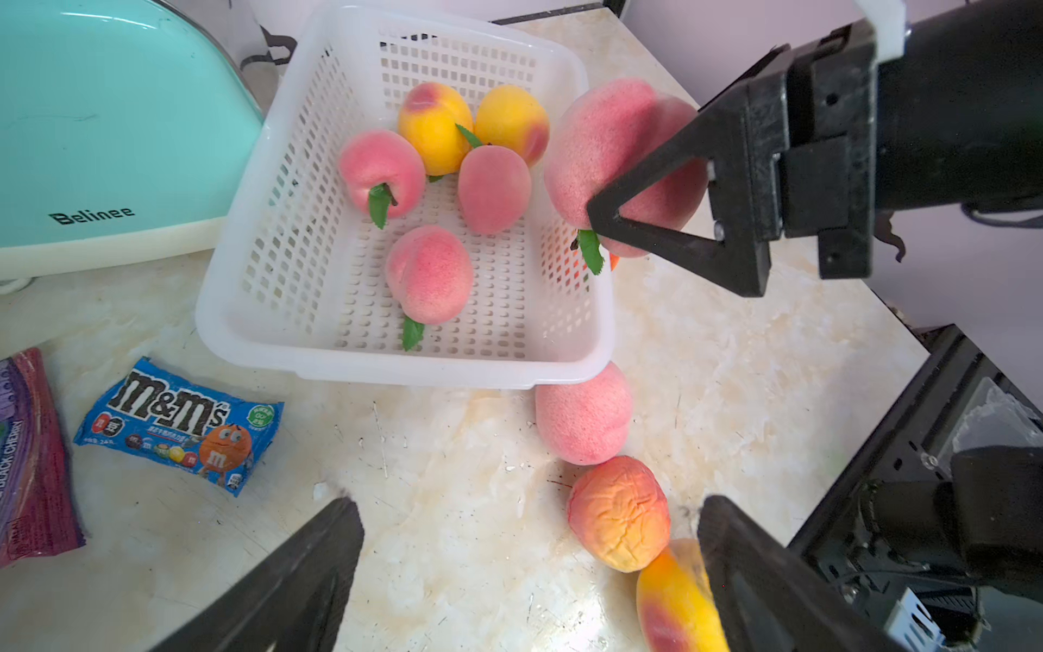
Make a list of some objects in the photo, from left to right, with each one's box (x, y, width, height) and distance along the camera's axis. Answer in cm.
- white plastic basket: [196, 3, 418, 385]; 28.3 cm
- yellow peach: [398, 82, 75, 94]; 34.8 cm
- yellow peach: [474, 85, 76, 82]; 36.4 cm
- yellow peach: [567, 456, 103, 117]; 25.5 cm
- yellow peach: [637, 539, 91, 113]; 23.7 cm

